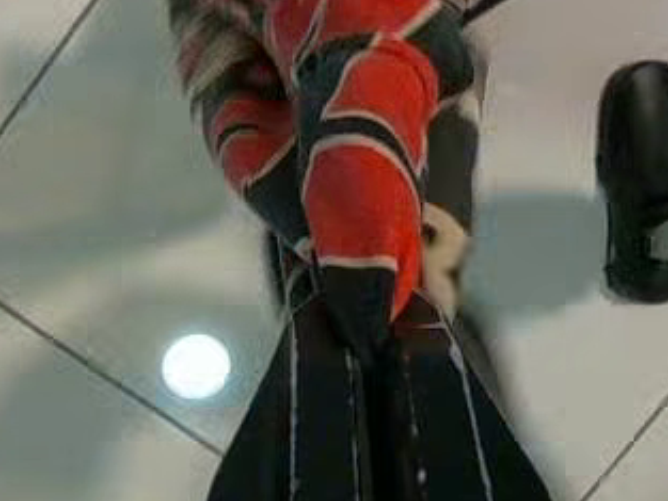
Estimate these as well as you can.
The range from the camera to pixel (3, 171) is 68.8 cm.
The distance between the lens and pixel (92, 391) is 73.5 cm.
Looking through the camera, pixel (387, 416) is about 8.3 cm away.
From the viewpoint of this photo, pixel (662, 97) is 66.5 cm away.
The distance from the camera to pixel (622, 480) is 73.4 cm.
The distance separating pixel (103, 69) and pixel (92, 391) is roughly 26.8 cm.
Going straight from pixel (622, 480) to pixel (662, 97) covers 31.2 cm.
